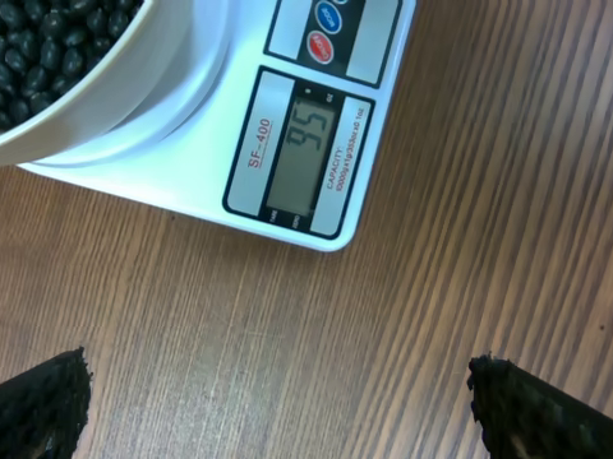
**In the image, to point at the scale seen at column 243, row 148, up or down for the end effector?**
Up.

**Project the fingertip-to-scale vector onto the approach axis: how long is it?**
11.3 cm.

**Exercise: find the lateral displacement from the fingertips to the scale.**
2.1 cm to the left.

